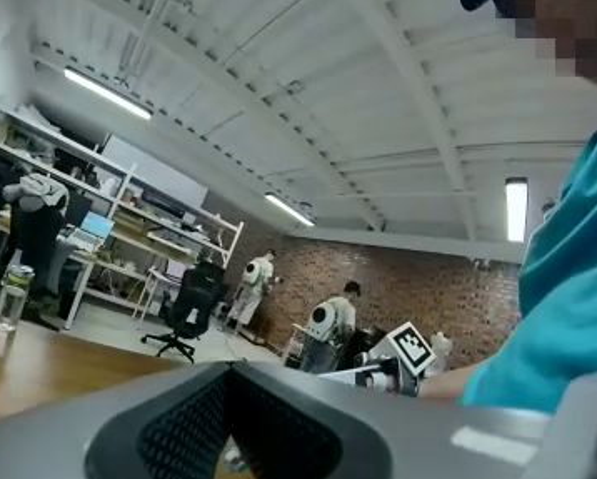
<question>The surface at x=307, y=439 is how far from the camera? Measure in centimetres.</question>
<answer>6.9 cm.</answer>
<question>Camera-to-surface at x=299, y=409 range? Measure in centimetres.</question>
<answer>7.2 cm.</answer>
<question>Is the surface at x=170, y=463 further away from the camera than the surface at x=220, y=386?</question>
<answer>No.</answer>
